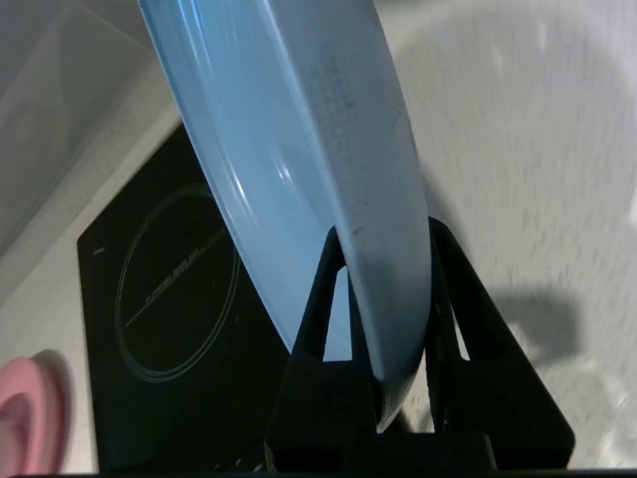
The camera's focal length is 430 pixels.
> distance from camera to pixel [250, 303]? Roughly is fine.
about 0.37 metres
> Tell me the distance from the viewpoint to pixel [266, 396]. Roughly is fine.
about 0.32 metres
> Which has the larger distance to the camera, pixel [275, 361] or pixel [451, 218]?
pixel [275, 361]
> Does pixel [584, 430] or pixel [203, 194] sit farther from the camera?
pixel [203, 194]
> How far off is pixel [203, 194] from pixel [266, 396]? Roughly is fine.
about 0.23 metres
